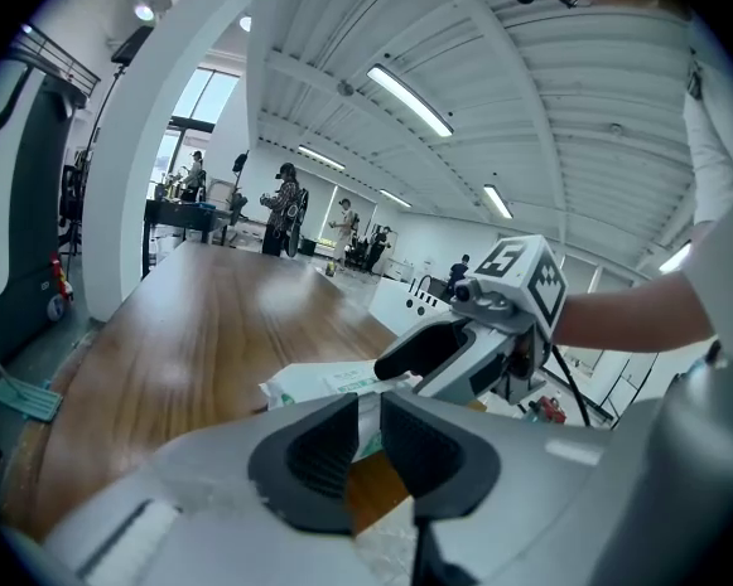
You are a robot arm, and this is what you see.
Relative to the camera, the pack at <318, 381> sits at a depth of 0.2 m.
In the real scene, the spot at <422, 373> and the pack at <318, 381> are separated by 0.1 m, point to point.
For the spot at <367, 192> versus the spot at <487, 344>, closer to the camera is the spot at <487, 344>.
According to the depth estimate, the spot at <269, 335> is 0.3 m from the camera.
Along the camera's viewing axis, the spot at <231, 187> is 4.1 m out.
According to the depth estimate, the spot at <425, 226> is 4.9 m from the camera.
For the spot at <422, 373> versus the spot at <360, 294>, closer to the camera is the spot at <422, 373>.
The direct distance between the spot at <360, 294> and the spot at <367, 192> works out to 3.3 m.
